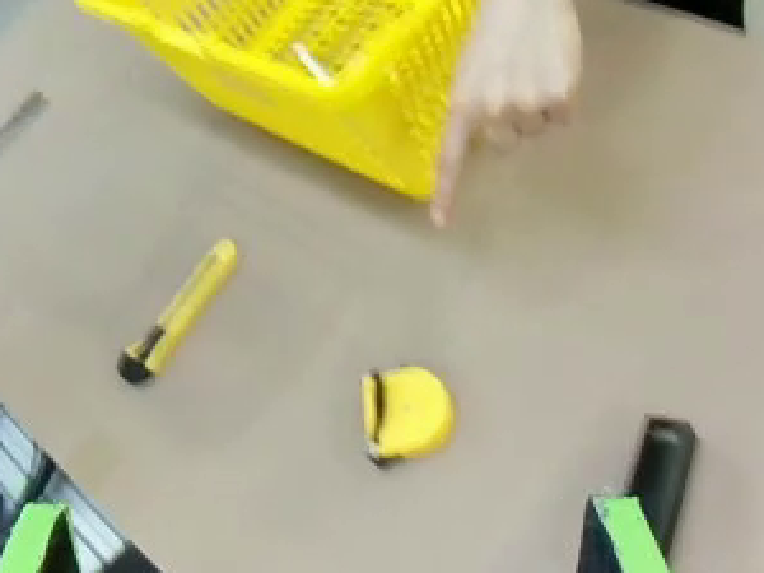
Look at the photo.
The tape measure at x=406, y=413 is roughly 6.4 cm across.
